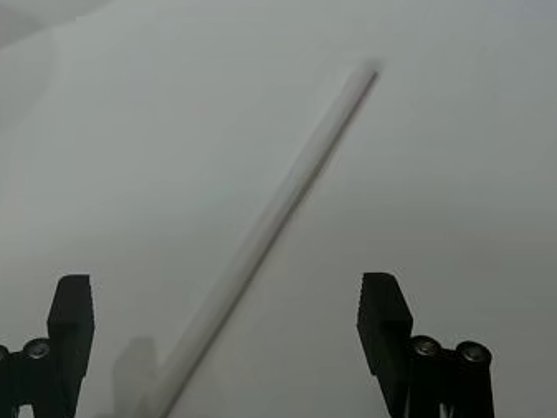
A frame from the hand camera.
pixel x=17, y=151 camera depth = 24.2 cm
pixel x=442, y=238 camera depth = 23.0 cm
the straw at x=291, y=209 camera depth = 23.4 cm
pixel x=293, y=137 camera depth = 25.2 cm
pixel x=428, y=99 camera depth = 26.6 cm
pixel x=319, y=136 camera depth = 25.3 cm
